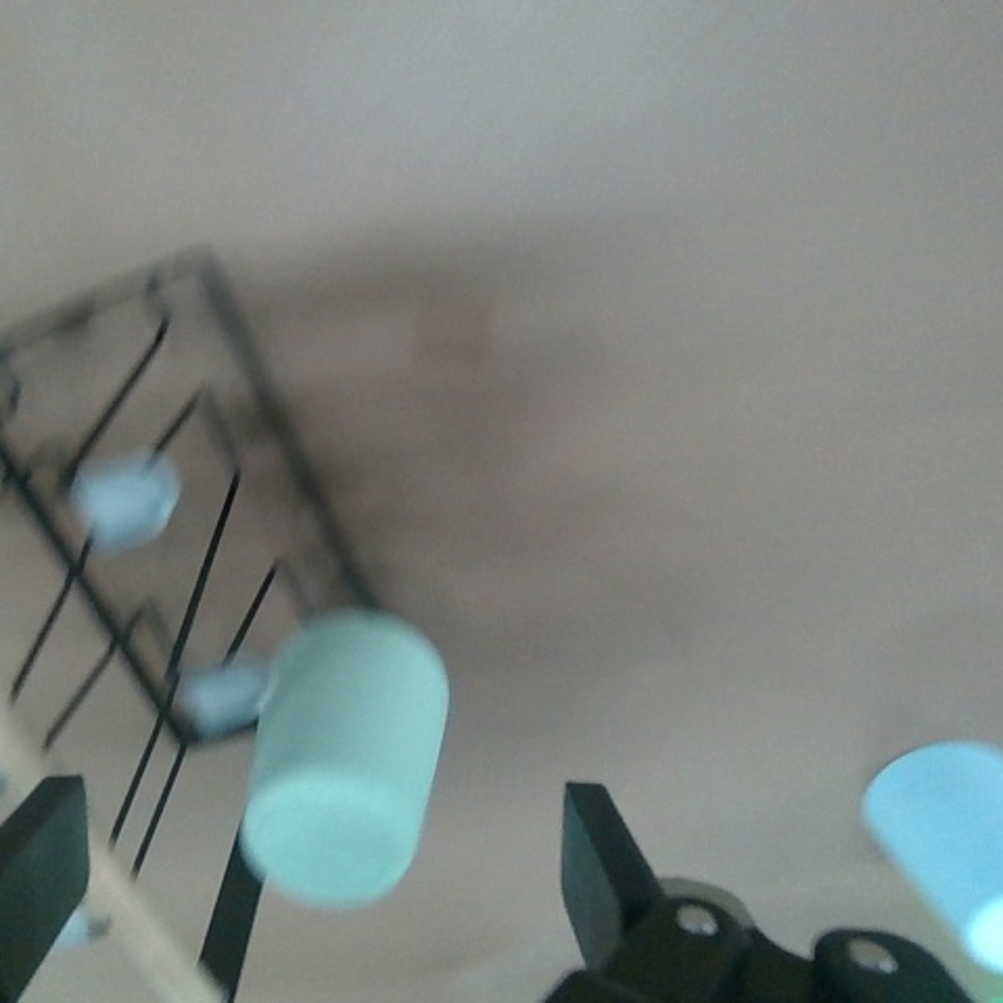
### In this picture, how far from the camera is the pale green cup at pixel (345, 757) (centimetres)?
26.2 centimetres

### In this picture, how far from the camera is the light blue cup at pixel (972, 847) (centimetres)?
36.8 centimetres

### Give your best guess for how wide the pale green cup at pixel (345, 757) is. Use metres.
0.064 metres

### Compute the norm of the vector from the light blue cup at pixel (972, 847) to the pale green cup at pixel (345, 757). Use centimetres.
31.1 centimetres

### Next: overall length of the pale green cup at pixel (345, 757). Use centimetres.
10.8 centimetres

